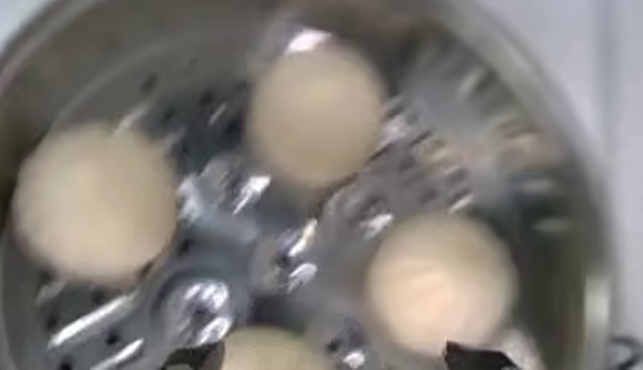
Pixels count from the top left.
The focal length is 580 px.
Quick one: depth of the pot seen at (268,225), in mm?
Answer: 316mm
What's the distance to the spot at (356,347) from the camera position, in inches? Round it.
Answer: 12in
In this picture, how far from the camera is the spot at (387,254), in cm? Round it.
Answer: 30cm
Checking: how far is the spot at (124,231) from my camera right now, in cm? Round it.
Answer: 27cm
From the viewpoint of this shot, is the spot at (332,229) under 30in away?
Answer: yes
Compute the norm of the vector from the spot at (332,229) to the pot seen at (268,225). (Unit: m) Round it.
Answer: 0.04m
